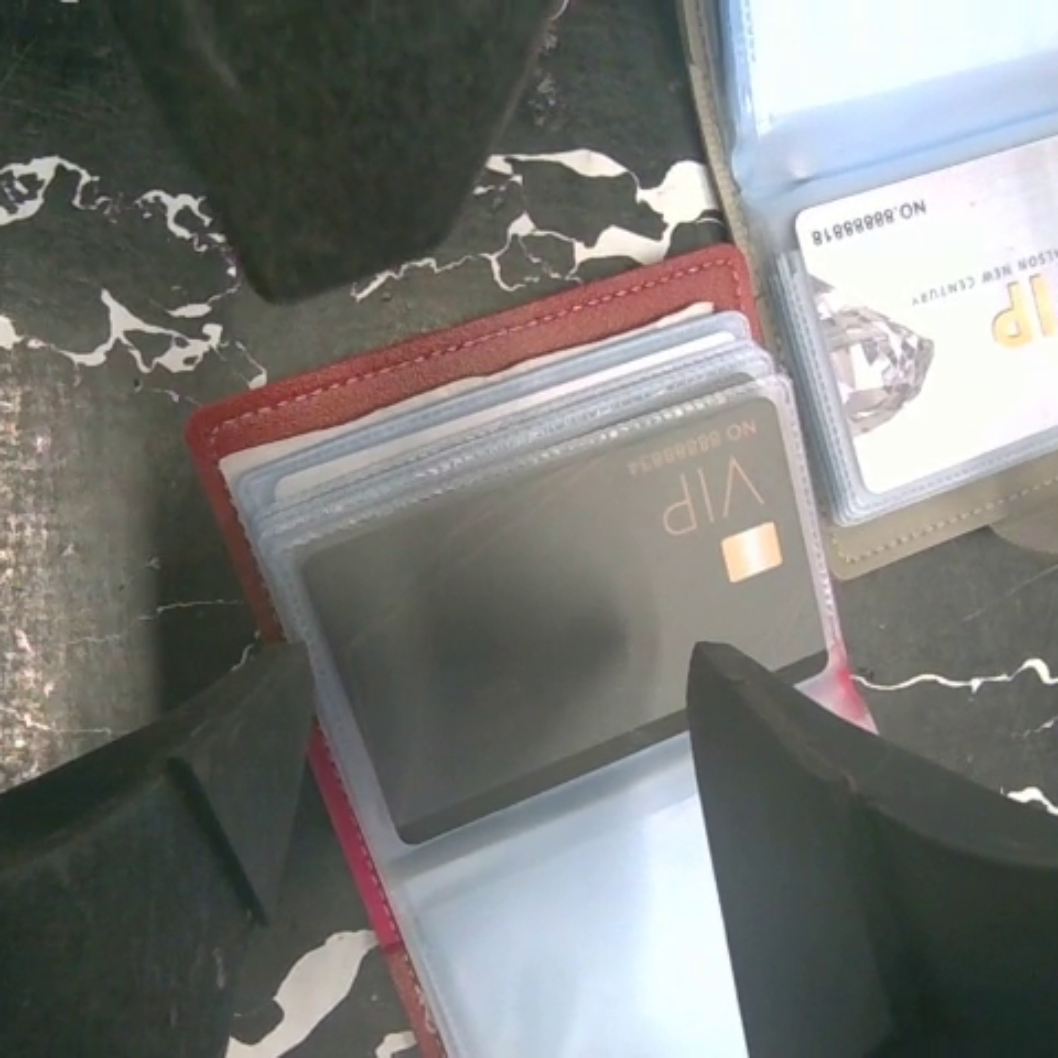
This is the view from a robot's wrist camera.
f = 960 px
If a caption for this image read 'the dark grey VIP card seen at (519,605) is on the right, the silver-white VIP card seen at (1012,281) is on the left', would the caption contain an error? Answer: yes
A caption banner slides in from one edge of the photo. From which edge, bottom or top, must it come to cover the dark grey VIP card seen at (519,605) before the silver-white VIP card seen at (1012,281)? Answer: bottom
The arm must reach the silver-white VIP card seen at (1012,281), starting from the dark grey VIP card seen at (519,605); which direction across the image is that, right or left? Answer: right
